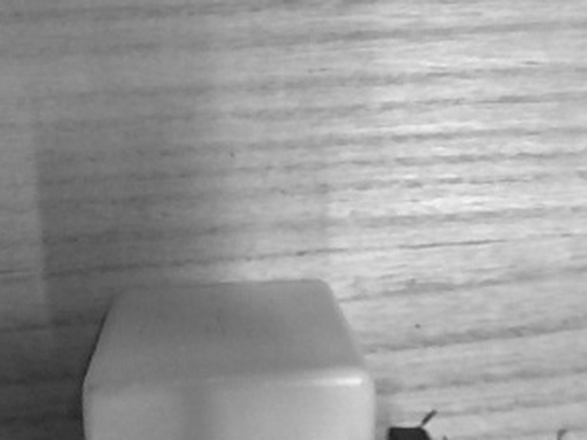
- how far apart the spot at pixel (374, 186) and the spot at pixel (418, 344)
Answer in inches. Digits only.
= 1.5
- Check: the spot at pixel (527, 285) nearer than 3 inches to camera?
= no
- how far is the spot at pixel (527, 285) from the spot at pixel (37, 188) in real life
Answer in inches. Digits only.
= 4.5
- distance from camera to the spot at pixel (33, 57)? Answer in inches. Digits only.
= 6.4
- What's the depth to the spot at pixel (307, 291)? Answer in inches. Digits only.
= 6.9
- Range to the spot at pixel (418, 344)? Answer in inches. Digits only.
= 7.4
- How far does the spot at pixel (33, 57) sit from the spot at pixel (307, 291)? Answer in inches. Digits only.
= 3.1
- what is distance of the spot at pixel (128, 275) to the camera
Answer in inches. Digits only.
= 6.9
